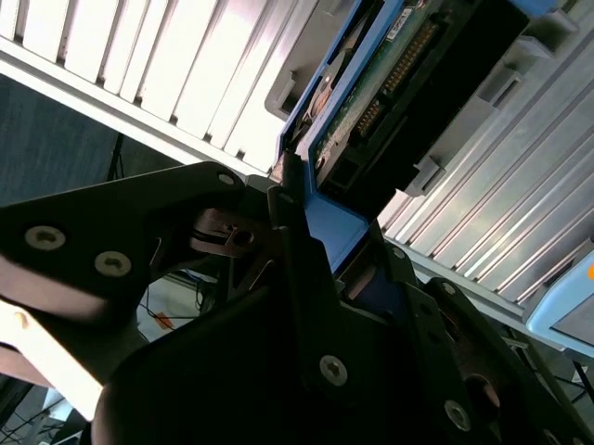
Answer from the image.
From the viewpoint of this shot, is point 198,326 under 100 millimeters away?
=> yes
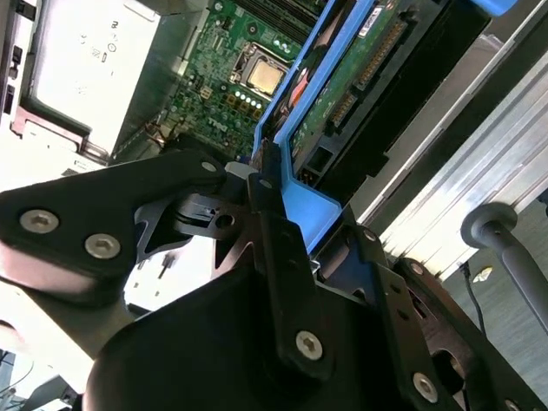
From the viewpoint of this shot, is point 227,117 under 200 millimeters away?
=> no
